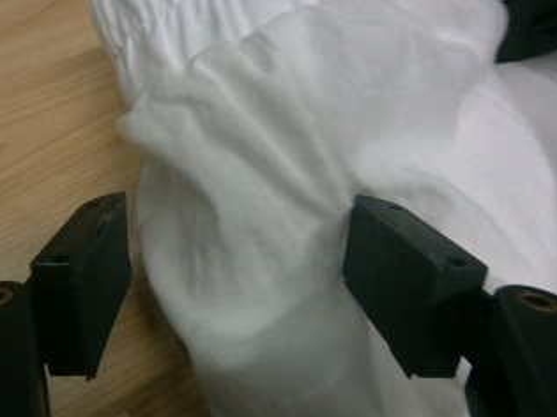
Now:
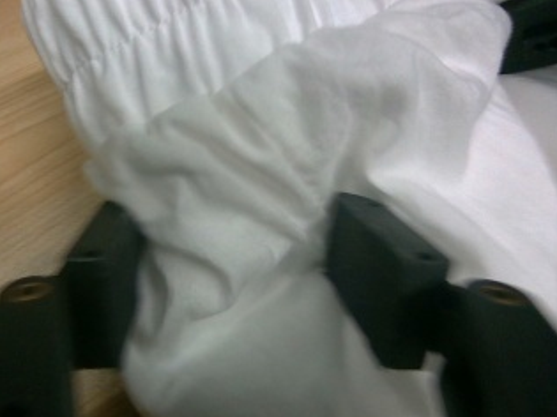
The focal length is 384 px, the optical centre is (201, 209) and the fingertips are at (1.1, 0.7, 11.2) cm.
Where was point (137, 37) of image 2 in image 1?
[180, 4]
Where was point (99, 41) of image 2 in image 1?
[150, 6]
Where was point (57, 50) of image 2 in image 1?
[115, 19]
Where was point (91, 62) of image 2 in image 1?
[142, 25]
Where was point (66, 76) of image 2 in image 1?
[120, 41]
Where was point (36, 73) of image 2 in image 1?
[99, 47]
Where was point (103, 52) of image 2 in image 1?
[152, 15]
